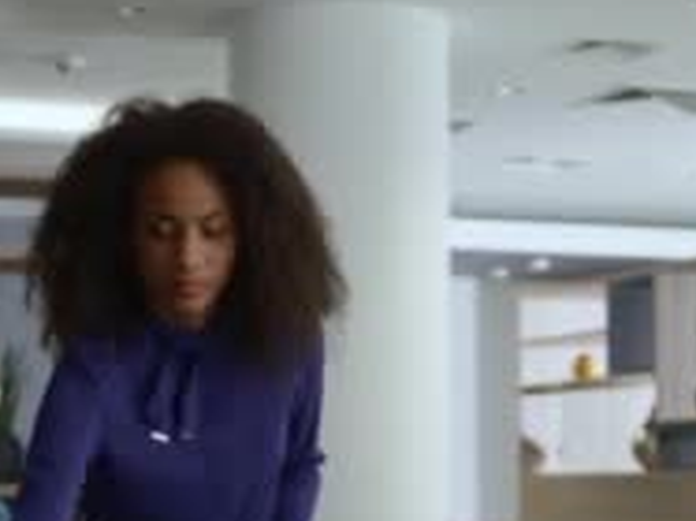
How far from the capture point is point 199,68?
9.64 meters

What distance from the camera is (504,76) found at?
9782 mm

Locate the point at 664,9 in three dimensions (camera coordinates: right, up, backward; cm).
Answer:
(119, 94, -843)

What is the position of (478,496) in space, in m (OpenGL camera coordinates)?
(0.94, -1.70, -15.91)

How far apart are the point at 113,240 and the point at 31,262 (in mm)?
152

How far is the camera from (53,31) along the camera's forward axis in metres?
8.84

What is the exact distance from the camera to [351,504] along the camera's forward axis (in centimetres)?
798

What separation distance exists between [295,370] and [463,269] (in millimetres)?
13236

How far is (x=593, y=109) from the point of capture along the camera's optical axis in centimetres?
1062

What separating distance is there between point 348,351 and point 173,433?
538 cm

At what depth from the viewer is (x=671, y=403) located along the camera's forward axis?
402 inches

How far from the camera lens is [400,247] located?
813 centimetres

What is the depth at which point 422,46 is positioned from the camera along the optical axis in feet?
27.6

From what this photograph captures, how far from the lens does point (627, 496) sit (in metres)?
10.3

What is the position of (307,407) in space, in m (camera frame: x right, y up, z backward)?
(-0.05, -0.18, -2.76)

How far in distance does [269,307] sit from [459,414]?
44.2ft
